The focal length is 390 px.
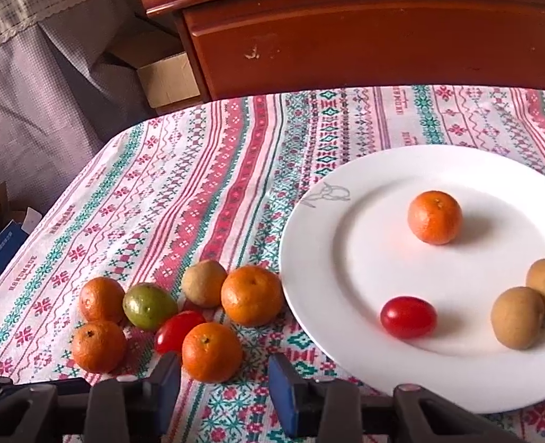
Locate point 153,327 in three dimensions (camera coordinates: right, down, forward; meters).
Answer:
(-0.065, 0.058, 0.205)

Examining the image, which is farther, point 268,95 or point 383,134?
point 268,95

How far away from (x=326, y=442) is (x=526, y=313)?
0.430 feet

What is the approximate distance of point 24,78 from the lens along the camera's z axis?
18.68 inches

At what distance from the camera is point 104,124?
56.1 centimetres

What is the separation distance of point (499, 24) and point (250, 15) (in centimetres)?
24.8

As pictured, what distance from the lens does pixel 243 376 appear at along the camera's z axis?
180 mm

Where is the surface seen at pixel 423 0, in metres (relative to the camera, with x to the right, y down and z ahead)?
(0.147, -0.210, 0.312)

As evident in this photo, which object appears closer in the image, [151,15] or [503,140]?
[503,140]

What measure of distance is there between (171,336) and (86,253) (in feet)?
0.472

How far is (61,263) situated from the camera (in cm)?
29.0

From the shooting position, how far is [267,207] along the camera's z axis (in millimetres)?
285

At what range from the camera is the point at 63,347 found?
21.5 cm

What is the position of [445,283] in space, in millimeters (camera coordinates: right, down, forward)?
(94, 31, 197)

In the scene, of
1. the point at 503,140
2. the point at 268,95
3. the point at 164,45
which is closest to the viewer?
the point at 503,140

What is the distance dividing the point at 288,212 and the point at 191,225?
0.072 m

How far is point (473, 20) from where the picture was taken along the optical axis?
0.310 meters

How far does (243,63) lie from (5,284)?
31.8 centimetres

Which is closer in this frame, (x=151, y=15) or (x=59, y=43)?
(x=151, y=15)

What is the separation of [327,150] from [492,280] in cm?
17.5

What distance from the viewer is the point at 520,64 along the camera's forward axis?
32.3 centimetres

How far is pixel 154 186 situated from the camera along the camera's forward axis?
354 mm

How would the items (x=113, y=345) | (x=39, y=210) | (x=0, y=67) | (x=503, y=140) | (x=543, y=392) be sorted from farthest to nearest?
(x=39, y=210)
(x=0, y=67)
(x=503, y=140)
(x=113, y=345)
(x=543, y=392)
